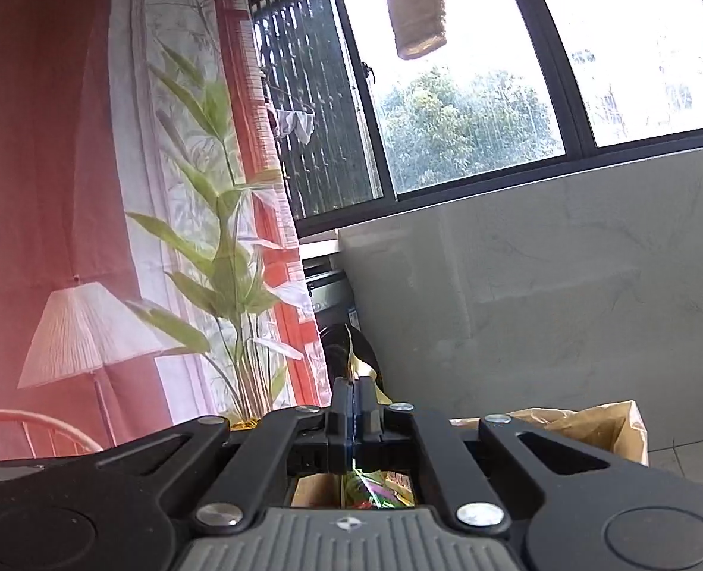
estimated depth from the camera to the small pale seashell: Not found.
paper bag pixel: (603, 423)
